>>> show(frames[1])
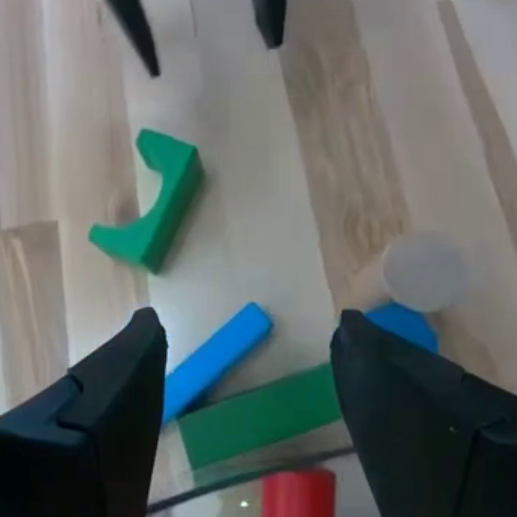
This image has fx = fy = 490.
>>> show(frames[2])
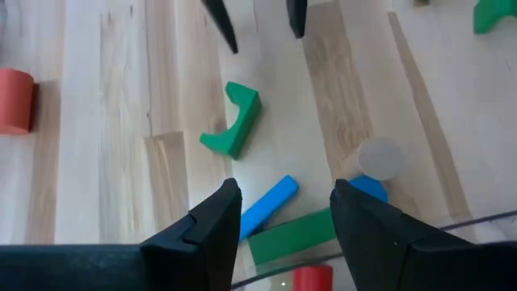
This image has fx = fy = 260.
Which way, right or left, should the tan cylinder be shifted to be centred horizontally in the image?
Left

